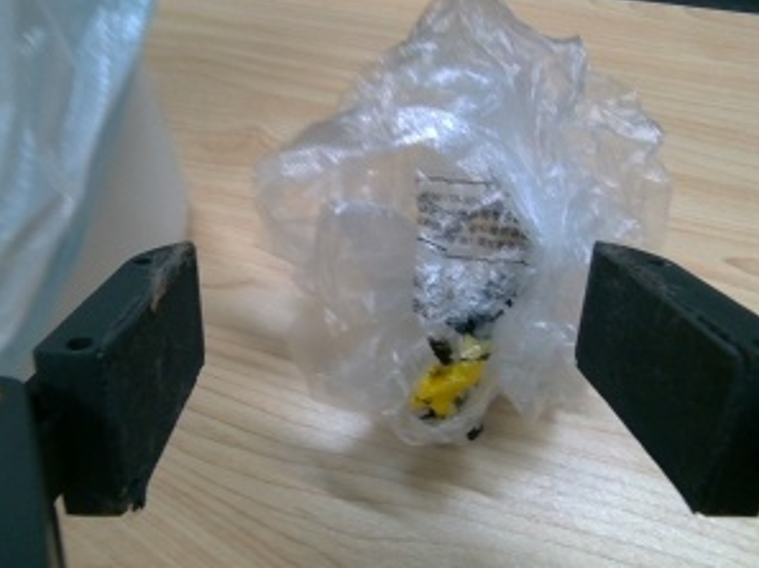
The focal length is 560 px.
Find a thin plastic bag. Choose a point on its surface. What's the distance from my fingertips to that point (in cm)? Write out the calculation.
Where the fingertips would meet: at (390, 293), depth: about 11.2 cm
Thin plastic bag: at (443, 198), depth: about 13.8 cm
Ahead = object depth - fingertip depth = 13.8 - 11.2 = 2.6 cm
Right of the fingertips: about 1.5 cm
Down from the fingertips: about -2.2 cm
Straight-line distance = sqrt(ahead^2 + right^2 + down^2) = sqrt(2.6^2 + 1.5^2 + (-2.2)^2) = 3.7 cm
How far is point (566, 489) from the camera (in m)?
0.150
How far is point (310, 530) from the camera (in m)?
0.148
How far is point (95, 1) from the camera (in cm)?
11.2
